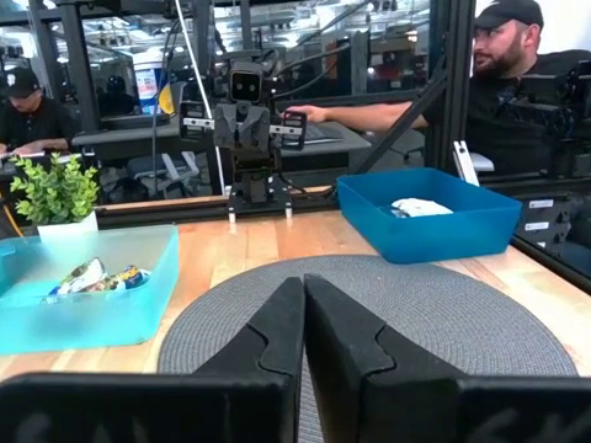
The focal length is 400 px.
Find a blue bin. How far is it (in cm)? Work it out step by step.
Position in the image: (470, 233)
Opposite edges: (350, 221), (519, 206)
Size in the image = √((519 − 350)² + (221 − 206)²) = 170 px
Physical size ≈ 23.8 cm
Distance from the camera = focal length × physical size / size in the image = 400 × 23.8 / 170 = 56.0 cm
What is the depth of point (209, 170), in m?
1.10
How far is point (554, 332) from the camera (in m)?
0.38
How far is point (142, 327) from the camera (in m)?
0.41
